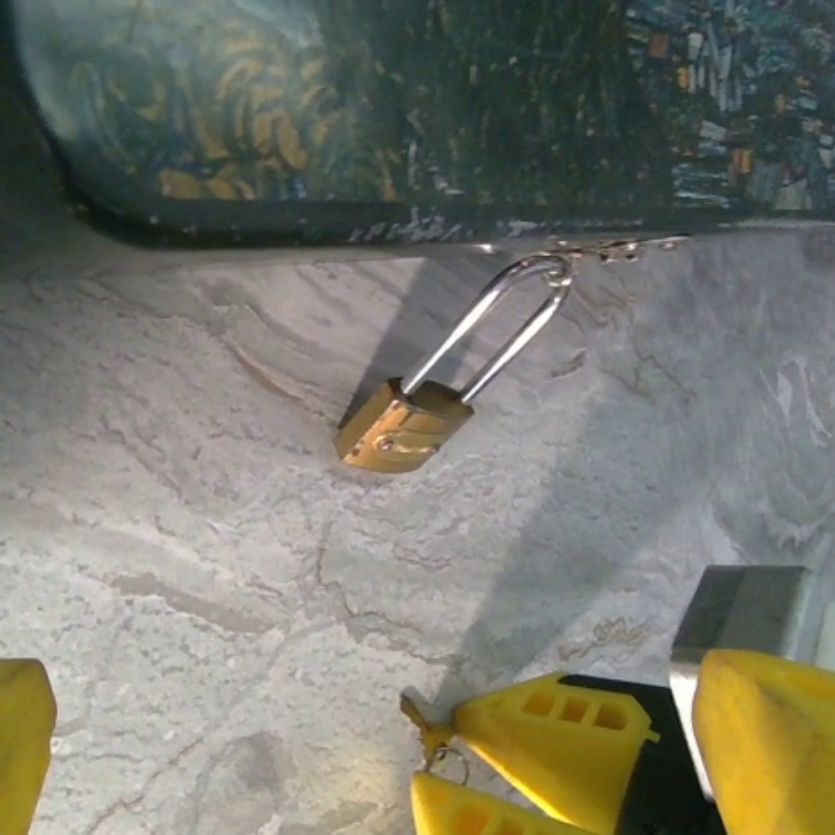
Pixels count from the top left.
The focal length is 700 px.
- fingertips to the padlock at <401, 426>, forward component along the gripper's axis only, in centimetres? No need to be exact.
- 9 cm
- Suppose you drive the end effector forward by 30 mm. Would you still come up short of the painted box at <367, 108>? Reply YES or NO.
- NO
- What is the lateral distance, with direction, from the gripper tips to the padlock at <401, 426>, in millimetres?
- right: 11 mm
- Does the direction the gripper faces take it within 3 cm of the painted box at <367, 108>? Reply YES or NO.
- NO
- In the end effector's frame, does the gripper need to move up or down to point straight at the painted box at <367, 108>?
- up
